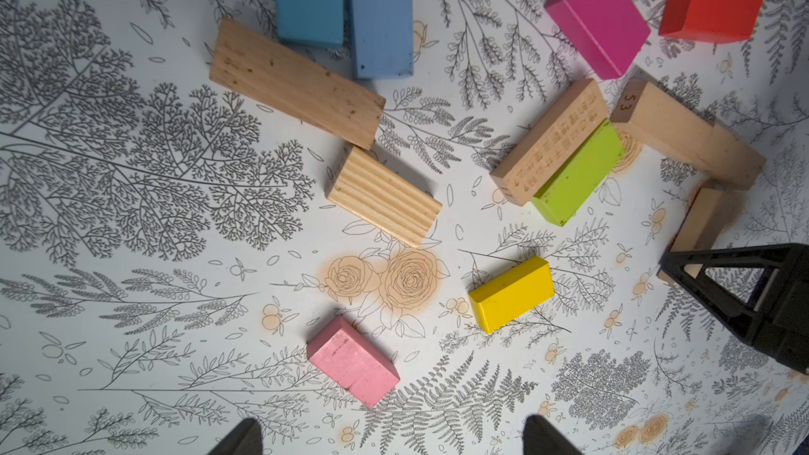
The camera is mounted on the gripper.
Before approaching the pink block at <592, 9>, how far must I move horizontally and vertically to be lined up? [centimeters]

10.8 cm right; 12.0 cm up.

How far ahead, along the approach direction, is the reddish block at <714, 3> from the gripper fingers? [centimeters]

16.6 cm.

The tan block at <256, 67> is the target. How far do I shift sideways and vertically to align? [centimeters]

5.6 cm left; 9.2 cm up.

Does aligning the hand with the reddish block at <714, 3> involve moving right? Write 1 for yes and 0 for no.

1

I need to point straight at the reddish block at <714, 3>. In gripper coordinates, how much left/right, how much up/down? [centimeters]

19.2 cm right; 12.6 cm up.

